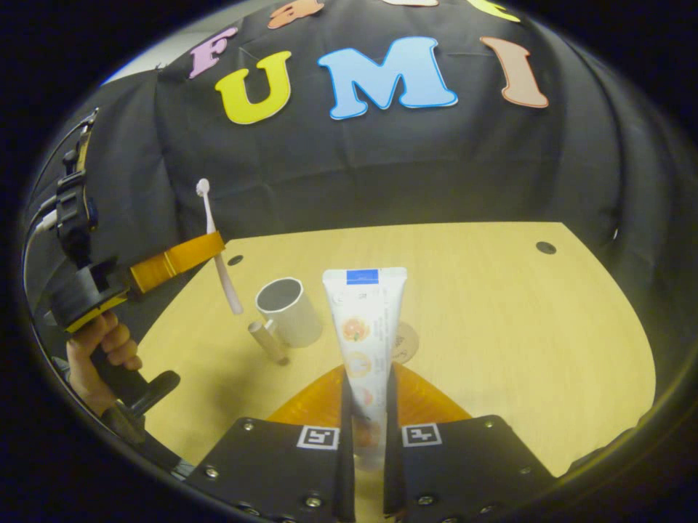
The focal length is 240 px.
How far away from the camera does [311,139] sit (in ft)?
2.094

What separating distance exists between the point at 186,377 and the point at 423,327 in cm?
44.5

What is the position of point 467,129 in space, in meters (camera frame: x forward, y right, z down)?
(0.469, 0.307, -0.406)

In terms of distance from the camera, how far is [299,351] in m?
0.336

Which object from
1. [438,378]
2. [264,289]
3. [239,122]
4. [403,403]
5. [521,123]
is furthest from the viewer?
[239,122]

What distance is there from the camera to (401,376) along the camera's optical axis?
11.6 centimetres

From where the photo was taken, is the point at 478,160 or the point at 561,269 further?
the point at 478,160

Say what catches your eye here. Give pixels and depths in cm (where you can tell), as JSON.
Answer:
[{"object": "short beige rod-like handle", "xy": [267, 341], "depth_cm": 27.1}, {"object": "grey cup", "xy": [290, 311], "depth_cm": 29.4}, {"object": "light wooden tabletop", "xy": [520, 327], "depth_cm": 27.5}, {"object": "toothbrush", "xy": [228, 287]}, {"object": "white toothpaste tube", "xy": [364, 312], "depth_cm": 10.1}, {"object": "round coaster", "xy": [406, 343], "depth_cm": 31.0}]

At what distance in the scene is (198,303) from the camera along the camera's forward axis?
1.687 ft

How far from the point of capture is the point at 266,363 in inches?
12.70

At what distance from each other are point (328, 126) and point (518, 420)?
0.858 meters

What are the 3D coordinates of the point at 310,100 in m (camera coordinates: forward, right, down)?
(0.557, -0.134, -0.571)

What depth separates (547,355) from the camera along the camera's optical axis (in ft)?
0.701

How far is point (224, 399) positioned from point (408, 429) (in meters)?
0.344

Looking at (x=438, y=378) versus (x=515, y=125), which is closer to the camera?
(x=438, y=378)

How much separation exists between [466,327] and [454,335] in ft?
0.084

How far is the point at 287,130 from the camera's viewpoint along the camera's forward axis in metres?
0.635

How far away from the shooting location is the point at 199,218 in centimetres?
90.4
